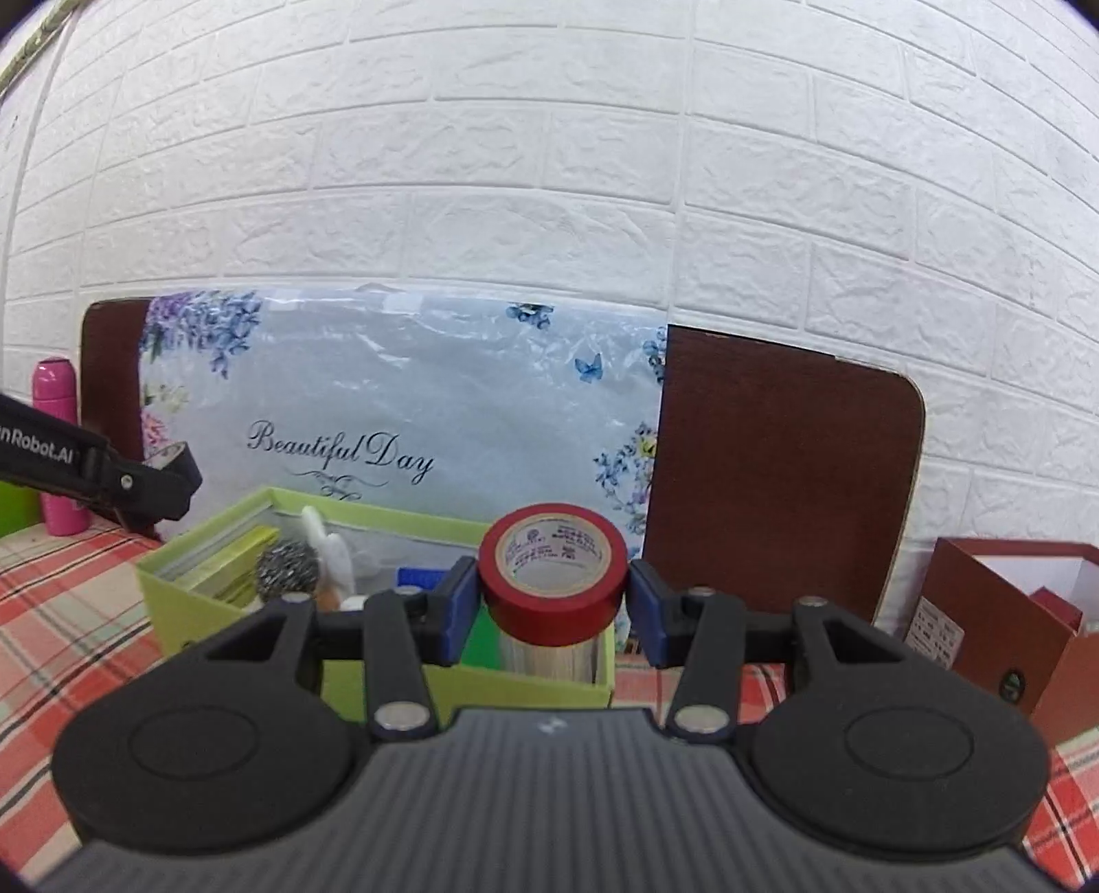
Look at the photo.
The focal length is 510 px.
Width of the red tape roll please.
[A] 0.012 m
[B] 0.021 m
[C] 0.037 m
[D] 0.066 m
[C] 0.037 m
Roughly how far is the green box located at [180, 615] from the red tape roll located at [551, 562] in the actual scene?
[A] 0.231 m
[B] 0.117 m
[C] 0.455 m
[A] 0.231 m
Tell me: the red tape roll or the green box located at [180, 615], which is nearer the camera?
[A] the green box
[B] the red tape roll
[B] the red tape roll
